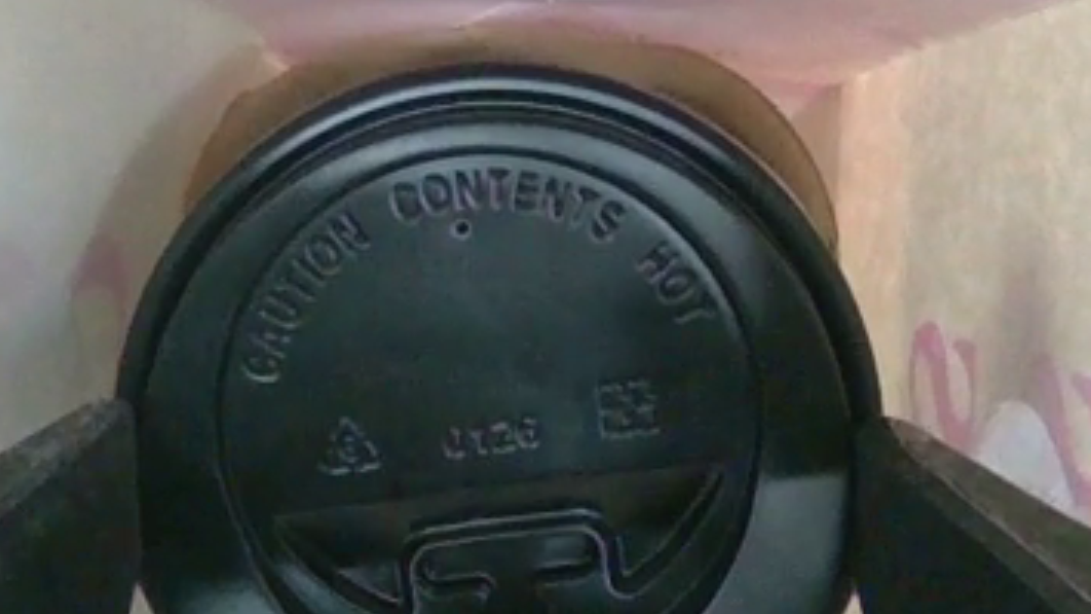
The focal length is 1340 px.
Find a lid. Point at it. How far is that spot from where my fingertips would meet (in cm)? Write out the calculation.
Where the fingertips would meet: pixel (489, 435), depth ~ 14.9 cm
Lid: pixel (500, 381), depth ~ 13.9 cm
Ahead = object depth - fingertip depth = 13.9 - 14.9 = -1.0 cm
Right of the fingertips ~ 0.1 cm
Down from the fingertips ~ -0.7 cm
Straight-line distance = sqrt(ahead**2 + right**2 + down**2) = sqrt((-1.0)**2 + 0.1**2 + (-0.7)**2) = 1.2 cm
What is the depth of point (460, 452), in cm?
14.0
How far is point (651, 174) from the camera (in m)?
0.136
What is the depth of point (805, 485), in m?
0.138
